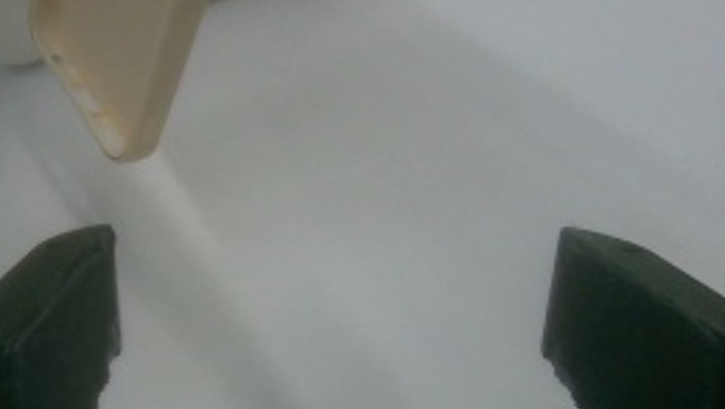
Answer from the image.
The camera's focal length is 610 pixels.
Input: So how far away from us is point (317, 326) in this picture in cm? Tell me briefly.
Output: That's 21.1 centimetres.
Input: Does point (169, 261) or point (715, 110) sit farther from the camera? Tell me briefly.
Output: Farther: point (715, 110)
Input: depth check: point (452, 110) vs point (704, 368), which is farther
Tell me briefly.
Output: point (452, 110)
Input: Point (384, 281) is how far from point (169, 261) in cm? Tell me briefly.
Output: Straight line: 8.2 centimetres.
